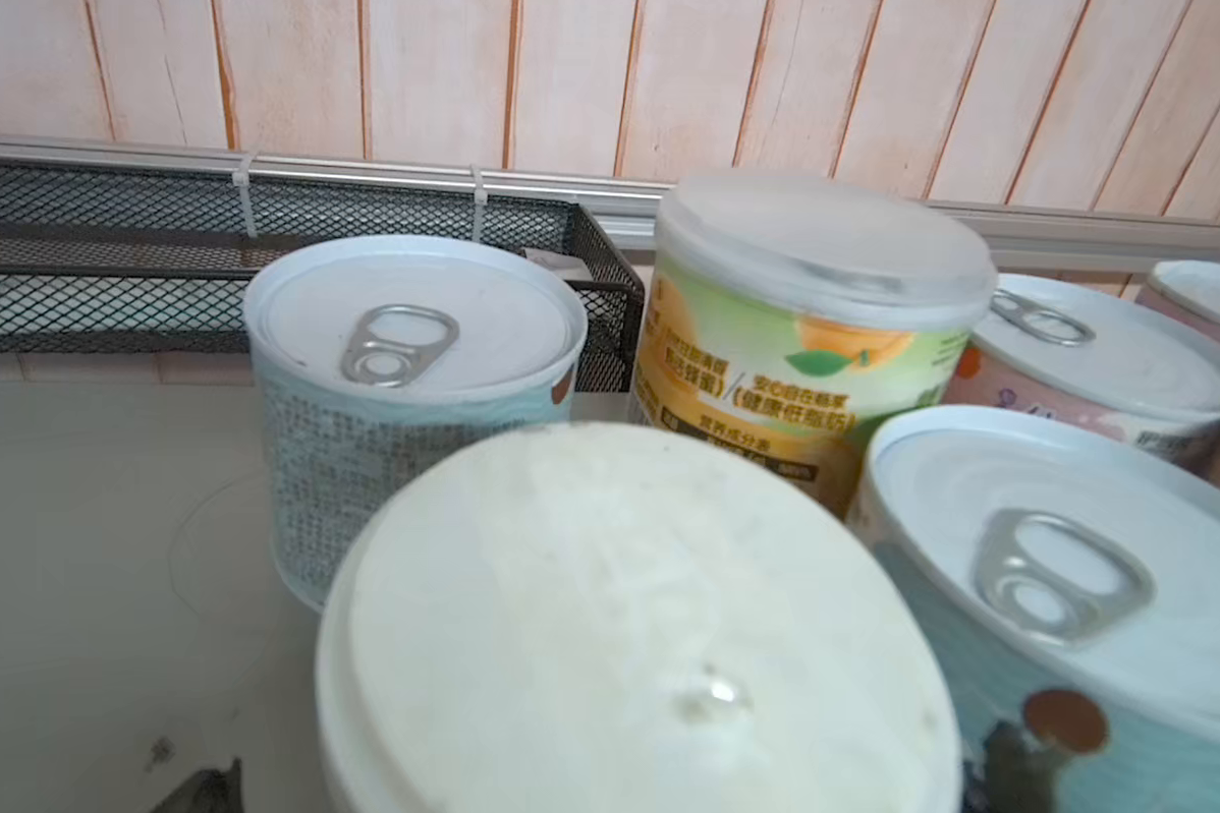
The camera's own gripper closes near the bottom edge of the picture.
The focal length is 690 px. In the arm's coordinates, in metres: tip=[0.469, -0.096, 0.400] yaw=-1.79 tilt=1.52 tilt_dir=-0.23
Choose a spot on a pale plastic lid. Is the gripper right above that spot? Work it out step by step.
Pale plastic lid: at (641, 729)
Where the gripper would land: (565, 802)
Error right in the picture ≈ 0.003 m
Error up in the picture ≈ -0.016 m (measured parallel to the ground, though from here the point appears above the landing spot)
Picture right, in the arm's axes = (cos(yaw), sin(yaw)) = (cos(-1.79), sin(-1.79)) = (-0.217, -0.976)
Picture up, in the arm's axes = (-sin(yaw), cos(yaw)) = (0.976, -0.217)
Move = error right · picture right + error up · picture up = 0.003 · (-0.217, -0.976) + (-0.016) · (0.976, -0.217) = (-0.016, 0.001) m
Target = tip + move = (0.469, -0.096) + (-0.016, 0.001) = (0.453, -0.095) m
Length of the move = √((-0.016)² + 0.001²) = 0.016 m
Lined up (within 0.02 m)? 0.016 < 0.02, so yes
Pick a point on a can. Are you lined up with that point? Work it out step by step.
Can: at (1083, 572)
Where the gripper would land: (565, 802)
Error right in the picture ≈ 0.079 m
Error up in the picture ≈ 0.024 m
Picture right, in the arm's axes = (cos(yaw), sin(yaw)) = (cos(-1.79), sin(-1.79)) = (-0.217, -0.976)
Picture up, in the arm's axes = (-sin(yaw), cos(yaw)) = (0.976, -0.217)
Move = error right · picture right + error up · picture up = 0.079 · (-0.217, -0.976) + 0.024 · (0.976, -0.217) = (0.006, -0.082) m
Target = tip + move = (0.469, -0.096) + (0.006, -0.082) = (0.475, -0.178) m
Length of the move = √(0.006² + (-0.082)²) = 0.082 m
Lined up (within 0.02 m)? 0.082 ≥ 0.02, so no
